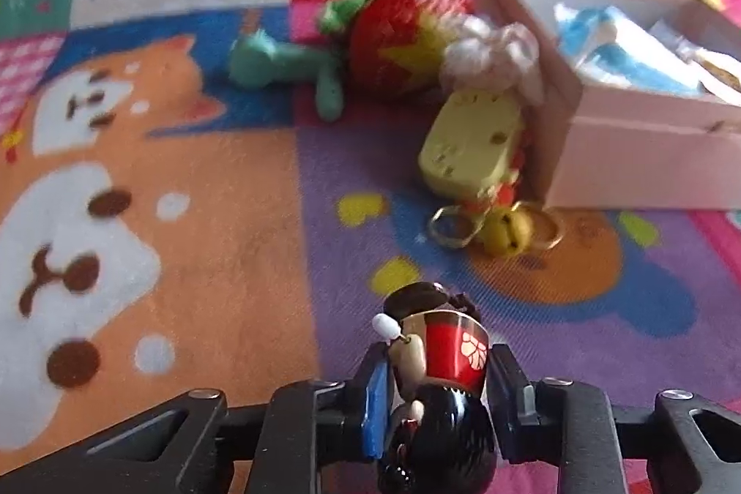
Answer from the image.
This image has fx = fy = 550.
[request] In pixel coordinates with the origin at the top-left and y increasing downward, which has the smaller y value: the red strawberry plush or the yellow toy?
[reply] the red strawberry plush
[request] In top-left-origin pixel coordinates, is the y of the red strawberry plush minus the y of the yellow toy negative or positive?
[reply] negative
